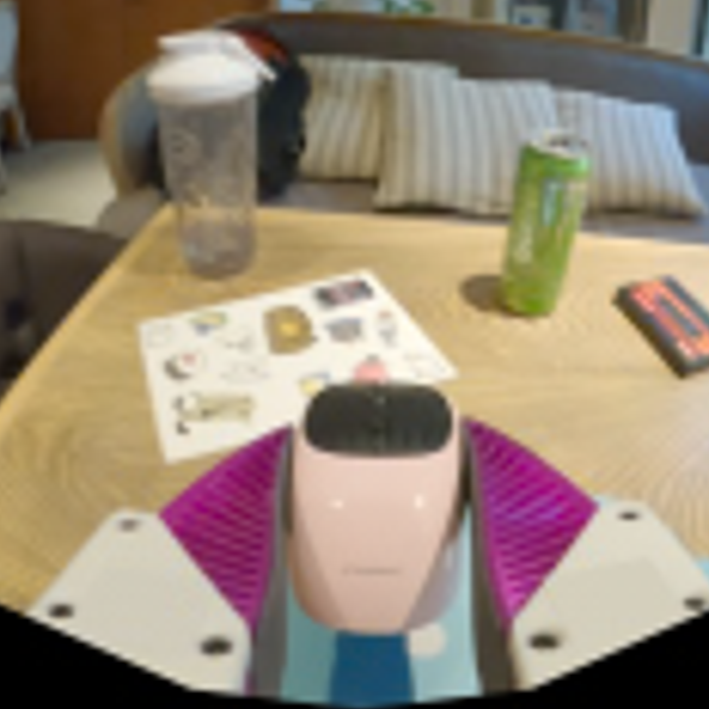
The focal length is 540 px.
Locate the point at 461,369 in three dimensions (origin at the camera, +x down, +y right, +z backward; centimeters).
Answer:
(1.3, 8.0, -40.2)

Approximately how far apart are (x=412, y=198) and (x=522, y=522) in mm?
1013

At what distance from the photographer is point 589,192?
1067mm

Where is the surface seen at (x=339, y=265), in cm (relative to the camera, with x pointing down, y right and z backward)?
(-8.4, -1.5, -50.5)

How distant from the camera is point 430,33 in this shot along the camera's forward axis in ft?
4.19

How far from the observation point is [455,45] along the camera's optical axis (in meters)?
1.28

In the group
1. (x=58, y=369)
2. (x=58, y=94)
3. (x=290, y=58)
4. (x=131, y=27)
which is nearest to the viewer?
(x=58, y=369)

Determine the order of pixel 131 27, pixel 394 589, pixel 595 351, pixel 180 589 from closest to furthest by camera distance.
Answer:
pixel 180 589 < pixel 394 589 < pixel 595 351 < pixel 131 27

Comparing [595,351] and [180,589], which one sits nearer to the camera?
[180,589]

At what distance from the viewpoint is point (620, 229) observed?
3.245 ft

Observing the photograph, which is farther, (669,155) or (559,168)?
(669,155)

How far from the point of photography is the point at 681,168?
103.3 centimetres

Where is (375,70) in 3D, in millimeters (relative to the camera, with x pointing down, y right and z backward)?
(-738, 56, -1261)

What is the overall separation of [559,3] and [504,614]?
2.73 m

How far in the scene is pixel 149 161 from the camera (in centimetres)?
115.7

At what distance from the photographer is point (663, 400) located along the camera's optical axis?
366 mm

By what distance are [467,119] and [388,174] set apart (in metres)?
0.24

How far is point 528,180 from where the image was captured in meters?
0.37

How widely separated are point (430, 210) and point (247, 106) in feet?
2.41

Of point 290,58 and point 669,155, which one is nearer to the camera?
point 669,155

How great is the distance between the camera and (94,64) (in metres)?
2.63

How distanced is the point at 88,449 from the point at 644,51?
1607mm

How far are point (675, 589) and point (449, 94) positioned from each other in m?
1.26
